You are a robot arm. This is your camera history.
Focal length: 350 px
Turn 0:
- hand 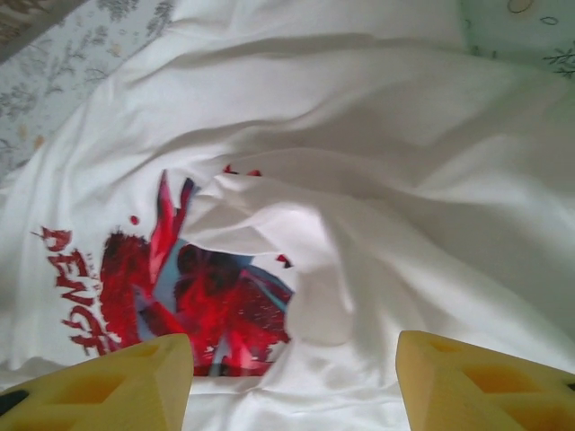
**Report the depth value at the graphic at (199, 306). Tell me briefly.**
The camera is 24.6 cm from the graphic at (199, 306).

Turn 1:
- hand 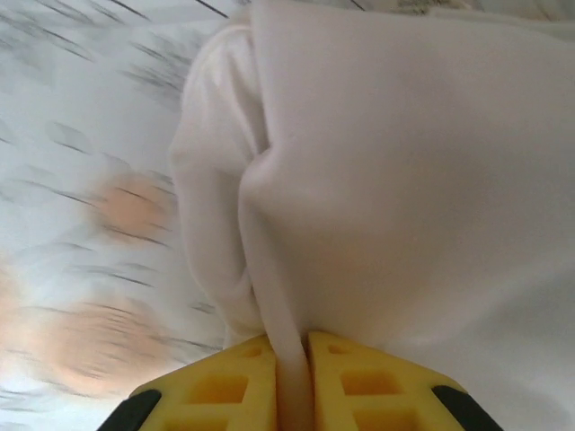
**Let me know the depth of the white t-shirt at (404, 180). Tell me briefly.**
Depth: 9.7 cm.

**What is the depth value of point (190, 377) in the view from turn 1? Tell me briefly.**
Depth: 6.8 cm.

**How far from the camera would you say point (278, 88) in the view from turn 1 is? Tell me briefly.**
The camera is 8.5 cm from point (278, 88) in the view from turn 1.

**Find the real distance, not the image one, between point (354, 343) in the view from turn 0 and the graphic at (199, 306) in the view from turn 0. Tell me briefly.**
Close to 14.0 cm.

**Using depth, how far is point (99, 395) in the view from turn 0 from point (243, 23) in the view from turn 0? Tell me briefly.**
I get 21.8 cm.

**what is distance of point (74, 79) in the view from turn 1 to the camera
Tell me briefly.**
7.6 cm.

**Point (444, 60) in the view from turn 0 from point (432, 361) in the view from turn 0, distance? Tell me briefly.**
It comes to 14.4 cm.

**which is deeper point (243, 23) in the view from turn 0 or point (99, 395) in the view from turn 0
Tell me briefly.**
It's point (243, 23) in the view from turn 0.

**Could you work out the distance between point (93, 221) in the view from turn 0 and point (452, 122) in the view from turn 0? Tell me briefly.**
I'd say 29.1 cm.

